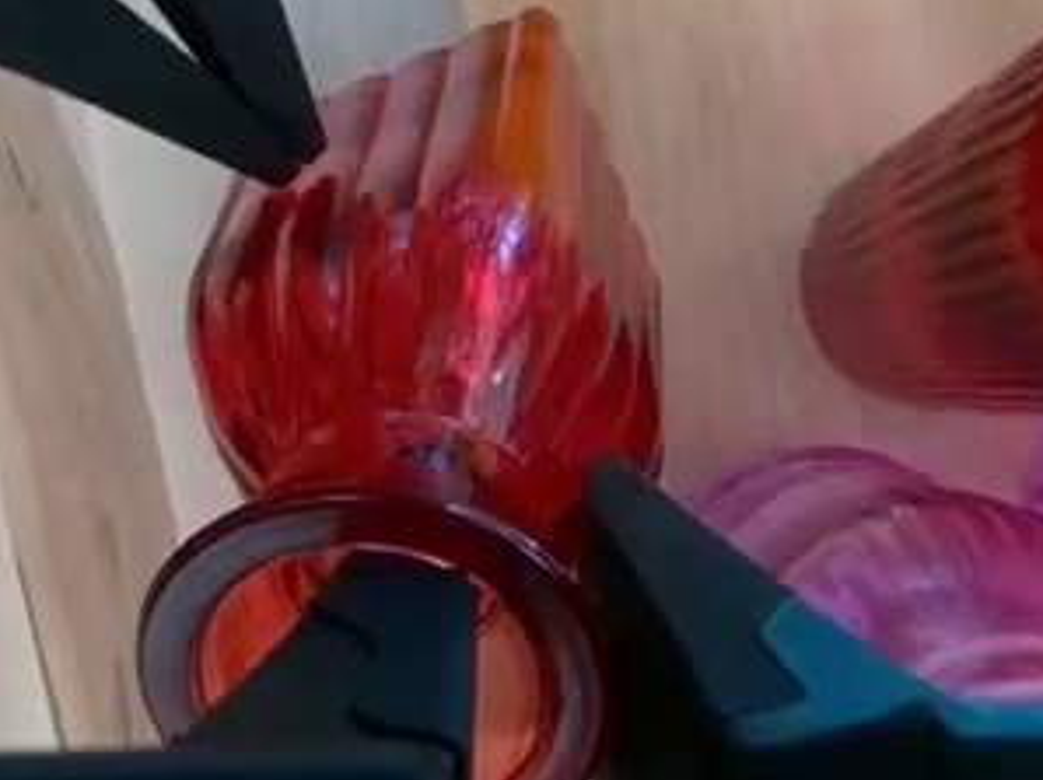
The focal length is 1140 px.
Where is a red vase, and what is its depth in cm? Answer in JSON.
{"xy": [428, 285], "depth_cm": 11.4}
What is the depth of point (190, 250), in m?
0.290
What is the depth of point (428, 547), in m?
0.085
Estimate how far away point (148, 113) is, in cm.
12.2
